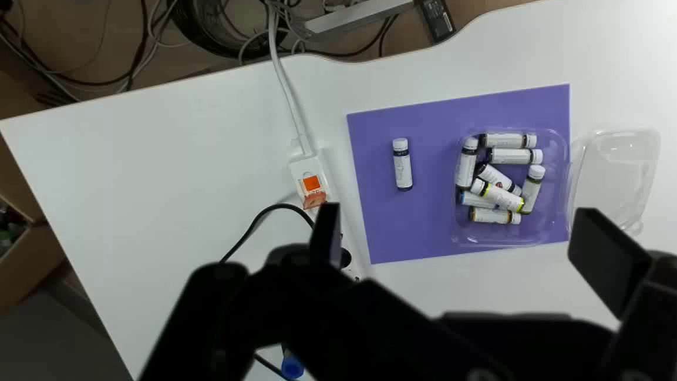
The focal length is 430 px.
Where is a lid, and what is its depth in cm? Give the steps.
Position in the image: (614, 155)
Endpoints: (569, 176), (652, 183)
Apparent size = sqrt((652 - 569)**2 + (183 - 176)**2) = 83 px
True size ~ 13.1 cm
Depth = focal length * true size / apparent size = 430 * 13.1 / 83 = 67.9 cm
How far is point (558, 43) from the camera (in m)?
0.601
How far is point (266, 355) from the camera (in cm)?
79.7
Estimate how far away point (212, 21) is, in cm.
126.9
